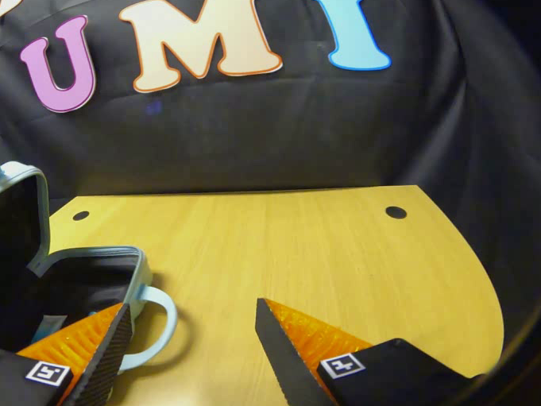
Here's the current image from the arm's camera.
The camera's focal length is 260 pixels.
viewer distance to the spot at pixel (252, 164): 0.66 meters
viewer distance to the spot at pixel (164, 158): 0.63 meters
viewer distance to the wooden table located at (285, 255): 0.49 meters
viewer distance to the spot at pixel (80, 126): 0.54 meters
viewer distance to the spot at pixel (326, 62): 0.54 meters
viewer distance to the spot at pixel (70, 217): 0.59 meters
